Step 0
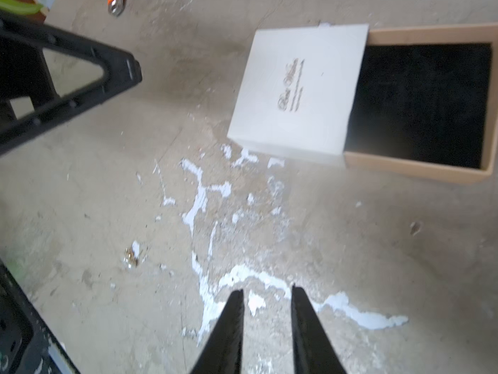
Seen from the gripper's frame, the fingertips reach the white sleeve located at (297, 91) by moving 23 mm to the right, 56 mm up and 119 mm forward.
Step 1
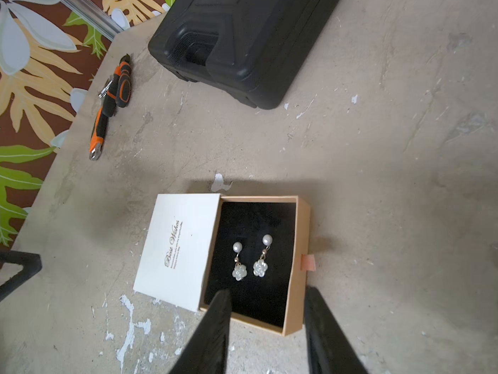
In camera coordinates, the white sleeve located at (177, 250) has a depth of 222 mm.
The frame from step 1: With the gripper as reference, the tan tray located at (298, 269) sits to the right.
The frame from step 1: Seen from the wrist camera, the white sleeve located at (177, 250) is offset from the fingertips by 83 mm to the left.
